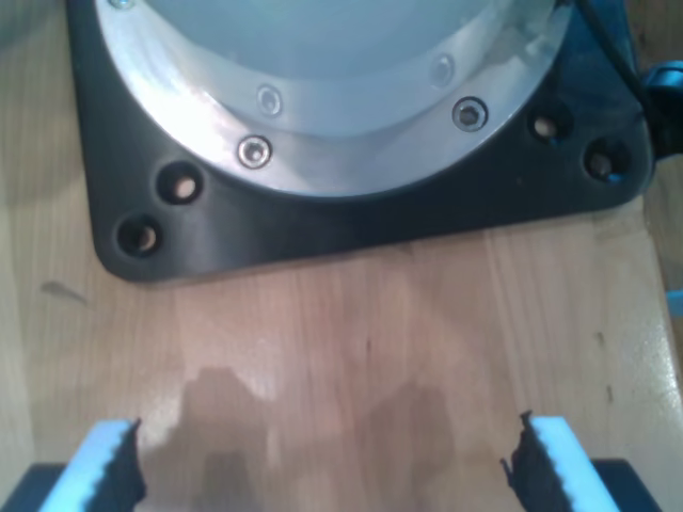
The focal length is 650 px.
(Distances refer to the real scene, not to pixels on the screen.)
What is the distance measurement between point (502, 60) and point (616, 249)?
77 mm

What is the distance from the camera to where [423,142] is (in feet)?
0.470

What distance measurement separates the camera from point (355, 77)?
10.1 cm

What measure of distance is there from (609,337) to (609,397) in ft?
0.050

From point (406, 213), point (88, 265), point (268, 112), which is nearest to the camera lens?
point (268, 112)

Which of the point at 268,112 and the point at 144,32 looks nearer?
the point at 268,112

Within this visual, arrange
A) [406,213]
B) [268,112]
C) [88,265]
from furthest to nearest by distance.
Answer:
1. [88,265]
2. [406,213]
3. [268,112]

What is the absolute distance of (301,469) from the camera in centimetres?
17.0

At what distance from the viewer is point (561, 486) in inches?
4.15

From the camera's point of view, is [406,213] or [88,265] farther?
[88,265]

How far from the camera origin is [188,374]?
0.173m

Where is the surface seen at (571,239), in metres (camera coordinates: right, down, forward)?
(0.060, -0.006, 0.171)

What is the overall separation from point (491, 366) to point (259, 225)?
0.232ft

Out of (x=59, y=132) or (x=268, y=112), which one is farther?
(x=59, y=132)

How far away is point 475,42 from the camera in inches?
4.01

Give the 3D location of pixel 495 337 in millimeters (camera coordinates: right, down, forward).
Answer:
(40, 20, 170)

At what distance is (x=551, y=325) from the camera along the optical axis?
0.556 feet

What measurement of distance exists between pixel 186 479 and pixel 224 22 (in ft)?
0.408

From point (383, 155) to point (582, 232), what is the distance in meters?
0.062

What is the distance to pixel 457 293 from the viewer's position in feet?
0.563

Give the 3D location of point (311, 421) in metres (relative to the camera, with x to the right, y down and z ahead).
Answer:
(-0.008, 0.042, 0.171)

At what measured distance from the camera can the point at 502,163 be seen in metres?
0.158

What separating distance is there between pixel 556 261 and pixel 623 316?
2.2 cm
